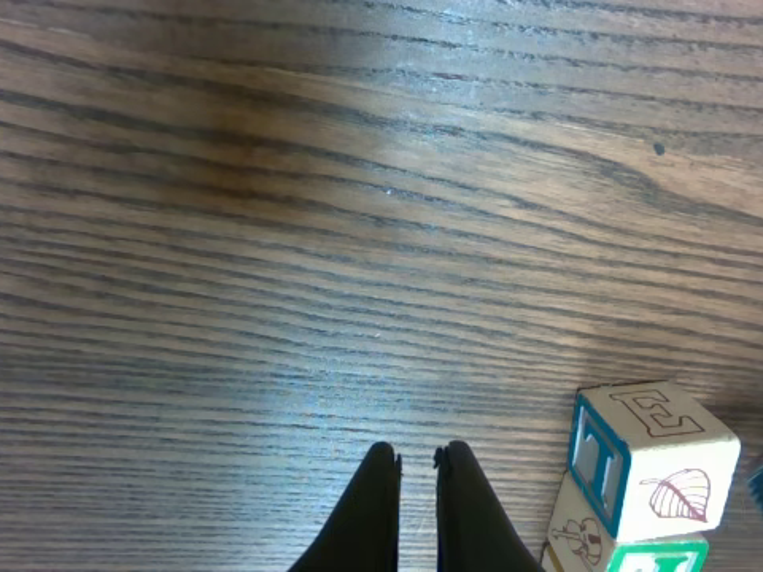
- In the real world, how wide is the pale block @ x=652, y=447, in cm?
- 4.5 centimeters
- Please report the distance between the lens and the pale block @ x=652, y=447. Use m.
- 0.126 meters
